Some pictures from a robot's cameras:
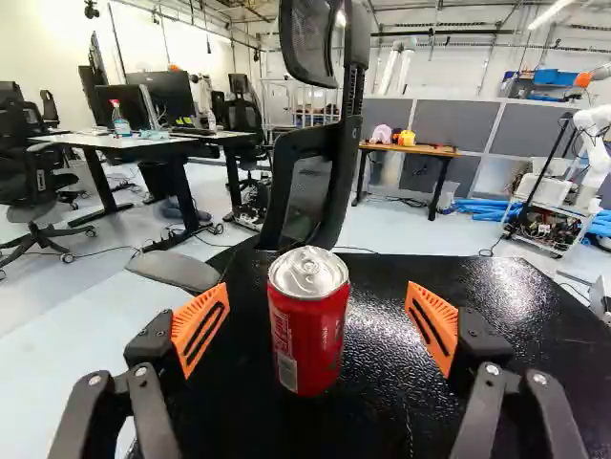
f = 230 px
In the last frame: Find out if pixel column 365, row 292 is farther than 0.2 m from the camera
yes
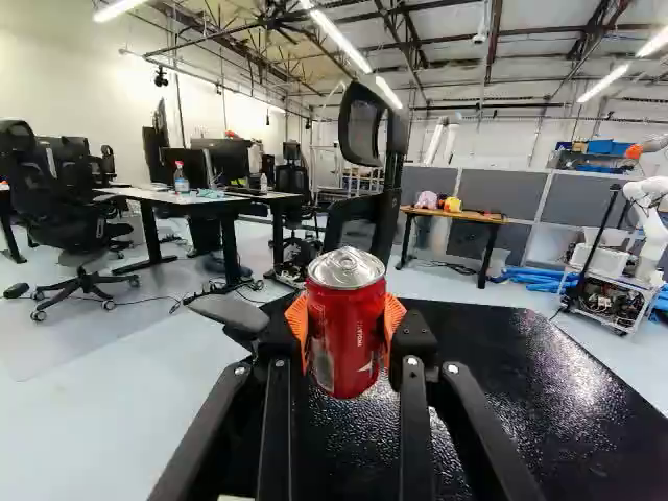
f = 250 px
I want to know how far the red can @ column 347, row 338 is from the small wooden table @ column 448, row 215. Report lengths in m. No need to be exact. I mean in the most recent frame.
The distance is about 2.57 m.
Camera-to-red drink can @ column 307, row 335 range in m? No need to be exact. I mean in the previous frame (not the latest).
Roughly 0.14 m from the viewpoint.
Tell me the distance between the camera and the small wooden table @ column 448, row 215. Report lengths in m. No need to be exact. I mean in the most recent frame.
Around 2.46 m.
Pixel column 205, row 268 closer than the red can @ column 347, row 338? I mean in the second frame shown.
no
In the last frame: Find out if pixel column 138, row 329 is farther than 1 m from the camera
yes
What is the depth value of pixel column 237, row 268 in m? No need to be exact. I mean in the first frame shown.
Maybe 0.32 m.
